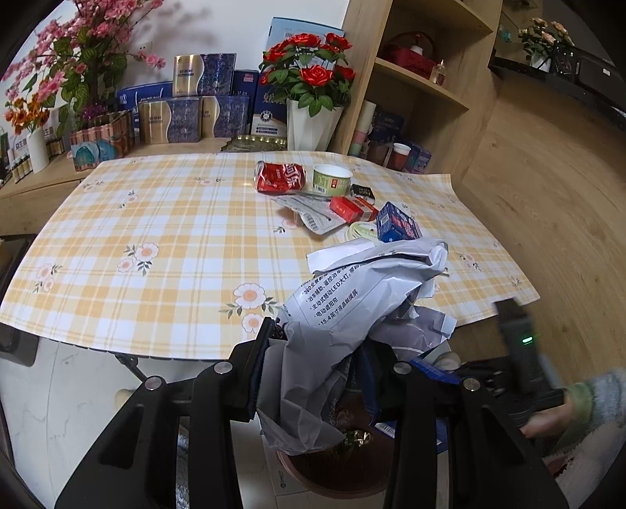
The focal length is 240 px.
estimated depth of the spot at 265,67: 56.3 cm
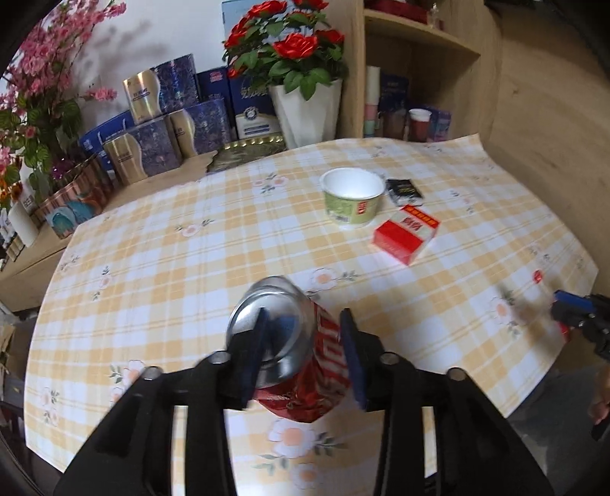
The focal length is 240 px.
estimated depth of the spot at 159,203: 39.9 cm
